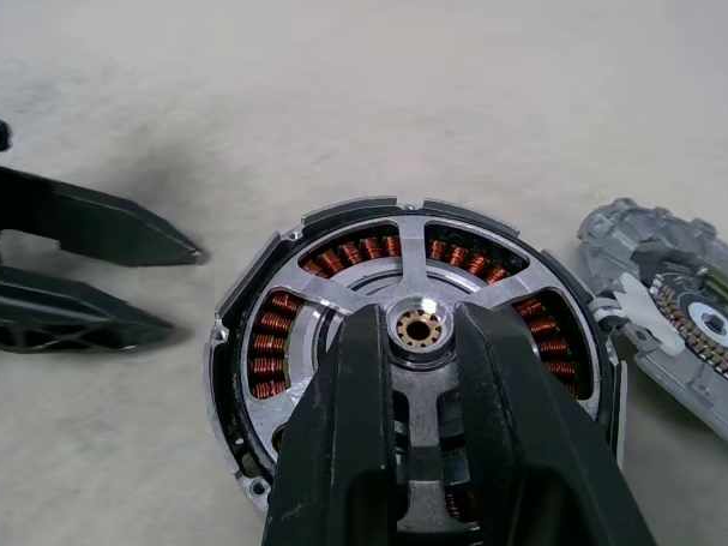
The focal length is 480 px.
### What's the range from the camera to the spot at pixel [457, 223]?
around 118 mm

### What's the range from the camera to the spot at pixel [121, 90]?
around 255 mm

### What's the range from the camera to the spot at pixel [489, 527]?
around 67 mm

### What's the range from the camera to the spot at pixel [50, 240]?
around 181 mm

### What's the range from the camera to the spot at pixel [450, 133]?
around 220 mm

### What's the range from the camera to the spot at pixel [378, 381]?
around 70 mm

